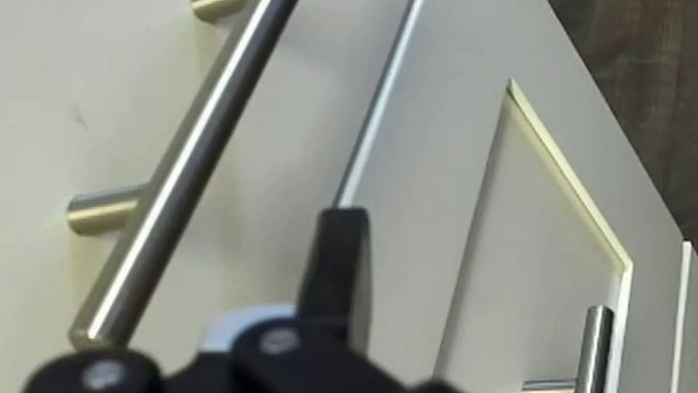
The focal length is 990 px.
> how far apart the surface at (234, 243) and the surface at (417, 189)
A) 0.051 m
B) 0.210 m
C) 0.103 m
C)
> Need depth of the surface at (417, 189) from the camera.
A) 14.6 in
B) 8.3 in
A)
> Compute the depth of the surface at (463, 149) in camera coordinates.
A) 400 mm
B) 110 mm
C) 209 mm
A)
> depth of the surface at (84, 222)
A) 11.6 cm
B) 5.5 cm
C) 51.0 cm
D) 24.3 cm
D)
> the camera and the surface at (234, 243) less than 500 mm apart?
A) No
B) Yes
B)
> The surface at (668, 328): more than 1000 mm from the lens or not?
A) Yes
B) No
B)
